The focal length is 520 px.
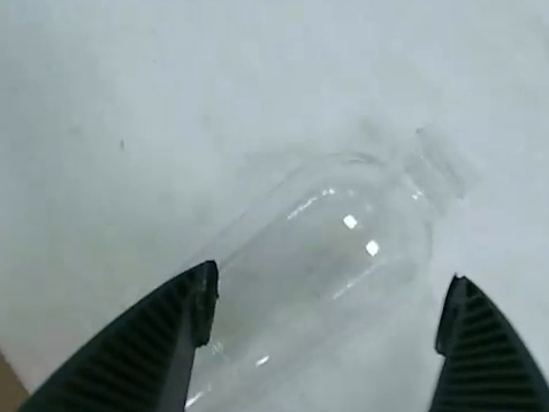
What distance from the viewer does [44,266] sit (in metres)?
0.180

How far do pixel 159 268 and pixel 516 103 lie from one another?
116 mm

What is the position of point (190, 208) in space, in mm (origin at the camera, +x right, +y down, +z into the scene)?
(-27, 1, 165)

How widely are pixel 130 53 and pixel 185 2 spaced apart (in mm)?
22

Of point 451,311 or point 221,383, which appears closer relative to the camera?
point 451,311

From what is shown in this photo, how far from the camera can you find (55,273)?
0.180 metres

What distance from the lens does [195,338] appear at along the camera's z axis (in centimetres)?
12.2

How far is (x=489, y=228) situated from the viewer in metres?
0.151

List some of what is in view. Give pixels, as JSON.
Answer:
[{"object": "clear bottle", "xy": [323, 254]}]

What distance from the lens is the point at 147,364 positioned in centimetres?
9.9

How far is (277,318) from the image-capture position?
16.9cm

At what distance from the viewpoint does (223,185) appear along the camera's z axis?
16.1cm

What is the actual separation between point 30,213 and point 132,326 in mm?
90

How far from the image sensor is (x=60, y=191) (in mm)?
171

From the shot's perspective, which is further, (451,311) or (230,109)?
(230,109)

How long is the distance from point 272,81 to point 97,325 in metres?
0.105

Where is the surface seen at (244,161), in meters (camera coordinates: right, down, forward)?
(-0.009, -0.013, 0.158)
